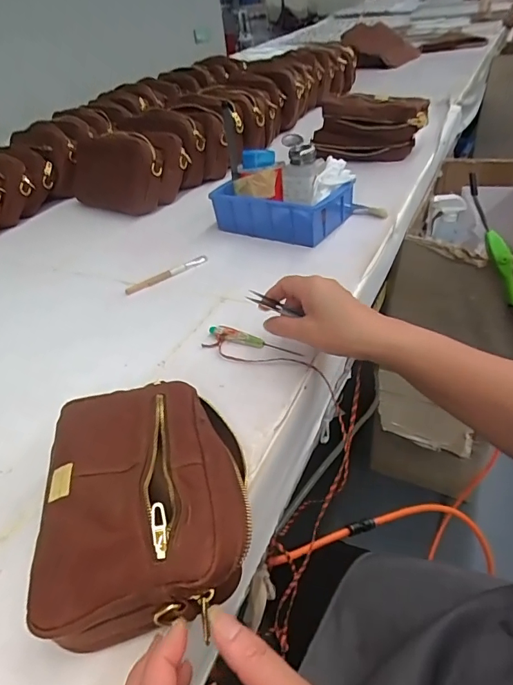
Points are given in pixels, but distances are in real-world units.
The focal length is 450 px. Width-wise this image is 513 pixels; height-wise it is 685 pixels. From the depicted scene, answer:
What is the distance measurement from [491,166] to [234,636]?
1090mm

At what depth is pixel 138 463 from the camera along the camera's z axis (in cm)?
31.1

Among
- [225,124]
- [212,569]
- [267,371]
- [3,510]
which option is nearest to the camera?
[212,569]

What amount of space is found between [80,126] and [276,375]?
85.8 centimetres

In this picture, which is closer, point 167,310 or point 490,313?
point 167,310

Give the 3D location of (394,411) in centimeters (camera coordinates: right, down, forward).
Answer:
(29.4, 14.7, 96.5)

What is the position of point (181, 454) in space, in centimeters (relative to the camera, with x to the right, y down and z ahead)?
(-5.5, 8.2, 33.1)

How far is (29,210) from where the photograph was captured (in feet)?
3.119

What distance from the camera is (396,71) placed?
2089 millimetres

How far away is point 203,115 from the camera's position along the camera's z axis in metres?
0.914

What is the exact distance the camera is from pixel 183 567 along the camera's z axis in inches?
10.01

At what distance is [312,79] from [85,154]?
73.3 cm

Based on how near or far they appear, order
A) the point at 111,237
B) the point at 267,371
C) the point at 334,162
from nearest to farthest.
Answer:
the point at 267,371, the point at 334,162, the point at 111,237

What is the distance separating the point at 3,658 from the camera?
0.939ft

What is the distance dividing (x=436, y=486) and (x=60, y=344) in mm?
1001

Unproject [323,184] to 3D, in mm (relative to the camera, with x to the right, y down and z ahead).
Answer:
(99, -234, 674)

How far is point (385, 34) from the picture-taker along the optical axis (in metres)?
1.915

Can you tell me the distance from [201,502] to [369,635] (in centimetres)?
27.1

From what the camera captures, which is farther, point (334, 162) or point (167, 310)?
point (334, 162)

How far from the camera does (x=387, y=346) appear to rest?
391 millimetres

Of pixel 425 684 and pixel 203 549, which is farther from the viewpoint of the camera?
pixel 425 684

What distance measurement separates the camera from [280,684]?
0.223 metres

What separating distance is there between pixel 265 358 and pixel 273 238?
11.76 inches
